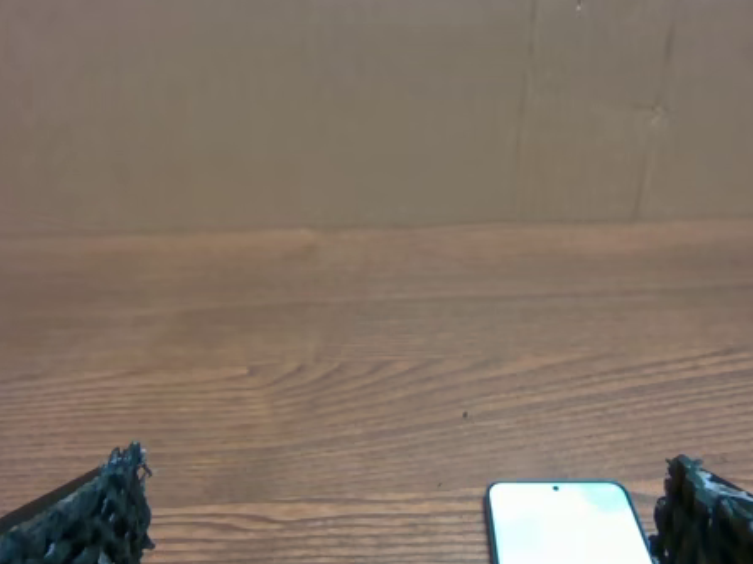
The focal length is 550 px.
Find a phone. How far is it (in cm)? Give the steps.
Location: (568, 539)
Edge pixels: (492, 540), (644, 540)
Size in pixels = 644 - 492 = 152 px
True size ≈ 7.6 cm
Distance from the camera = focal length * true size / size in pixels = 550 * 7.6 / 152 = 27.5 cm
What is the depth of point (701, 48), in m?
0.556
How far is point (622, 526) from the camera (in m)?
0.280
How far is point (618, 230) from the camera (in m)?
0.607
